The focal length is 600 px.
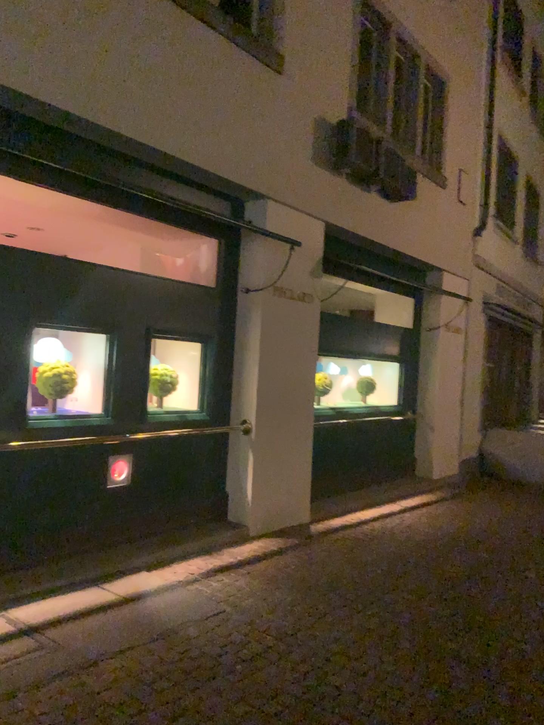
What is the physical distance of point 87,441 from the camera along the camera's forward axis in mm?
4434

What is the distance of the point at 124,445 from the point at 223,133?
263cm

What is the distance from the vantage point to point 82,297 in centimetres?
438

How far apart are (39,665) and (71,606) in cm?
69

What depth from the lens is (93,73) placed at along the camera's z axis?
3.98m

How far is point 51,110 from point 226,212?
1.45m

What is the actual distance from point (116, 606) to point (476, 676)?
83.8 inches

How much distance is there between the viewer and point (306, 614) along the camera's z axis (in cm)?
392

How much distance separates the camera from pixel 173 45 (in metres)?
4.55

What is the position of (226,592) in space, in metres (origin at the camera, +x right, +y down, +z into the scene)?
(-0.30, 1.63, 4.16)

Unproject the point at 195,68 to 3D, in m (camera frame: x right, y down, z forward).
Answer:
(-0.59, -2.25, 4.74)

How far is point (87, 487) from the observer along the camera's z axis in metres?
4.49

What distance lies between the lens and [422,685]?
3148 mm

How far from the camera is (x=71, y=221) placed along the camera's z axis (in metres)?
4.43

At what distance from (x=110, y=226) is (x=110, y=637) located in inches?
117

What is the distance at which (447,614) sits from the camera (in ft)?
13.6

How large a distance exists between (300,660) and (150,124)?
12.0 feet

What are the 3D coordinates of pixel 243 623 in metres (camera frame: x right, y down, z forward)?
(-0.17, 1.64, 3.70)
